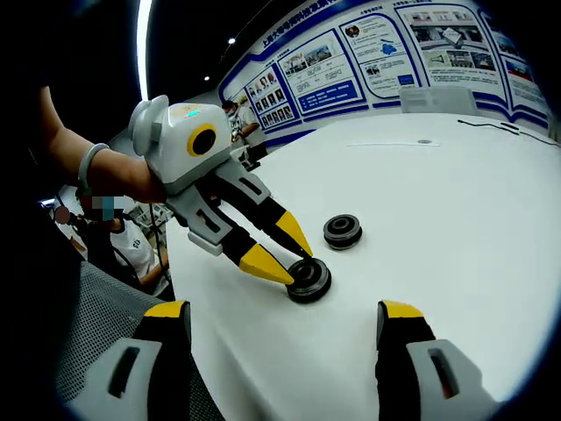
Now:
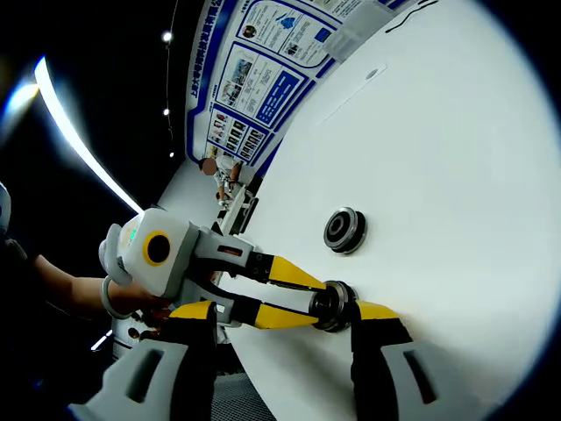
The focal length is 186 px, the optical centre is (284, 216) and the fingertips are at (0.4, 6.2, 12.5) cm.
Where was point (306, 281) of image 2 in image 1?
[303, 245]
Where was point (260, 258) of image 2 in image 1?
[273, 205]
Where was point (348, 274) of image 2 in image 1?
[330, 263]
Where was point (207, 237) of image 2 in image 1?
[234, 164]
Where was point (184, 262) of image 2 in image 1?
[203, 171]
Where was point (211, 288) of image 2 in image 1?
[213, 207]
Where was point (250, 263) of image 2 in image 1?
[262, 205]
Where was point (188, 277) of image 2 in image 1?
[195, 185]
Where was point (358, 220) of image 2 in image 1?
[358, 230]
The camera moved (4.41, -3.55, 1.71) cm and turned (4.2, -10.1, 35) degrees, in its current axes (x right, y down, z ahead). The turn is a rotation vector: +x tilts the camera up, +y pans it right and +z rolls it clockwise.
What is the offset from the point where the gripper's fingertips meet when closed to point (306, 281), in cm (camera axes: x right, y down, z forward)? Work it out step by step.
Match in image 1: (303, 245)
Lens distortion: small
Corrected for the turn = (303, 245) rotated by (-4.2, 10.1, -35) degrees = (354, 233)
Shift in x = 354 - 306 = 48 px
Pixels from centre = 354 - 284 = 70 px
Depth = (focal length × move right - pixels from centre × move ahead) / shift = (186 × 4.41 - 70 × 1.71) / 48 = (820.26 - 119.7) / 48 = 700.56 / 48 = 14.6 cm
Right of the camera ≈ 1.8 cm
Down from the camera ≈ 5.4 cm
From the fingertips = (right, down, depth) - fingertips = (1.8, 5.4, 14.6) - (0.4, 6.2, 12.5) = (1.4, -0.8, 2.1) cm
Between the fingers? no
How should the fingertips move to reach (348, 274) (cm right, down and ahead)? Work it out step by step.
Match in image 1: (330, 263)
Lens distortion: small
Corrected for the turn = (330, 263) rotated by (-4.2, 10.1, -35) degrees = (391, 232)
Shift in x = 391 - 348 = 43 px
Pixels from centre = 391 - 284 = 107 px
Depth = (focal length × move right - pixels from centre × move ahead) / shift = (186 × 4.41 - 107 × 1.71) / 43 = (820.26 - 182.97) / 43 = 637.29 / 43 = 14.8 cm
Right of the camera ≈ 5.5 cm
Down from the camera ≈ 5.0 cm
From the fingertips = (right, down, depth) - fingertips = (5.5, 5.0, 14.8) - (0.4, 6.2, 12.5) = (5.1, -1.2, 2.3) cm
Between the fingers? no
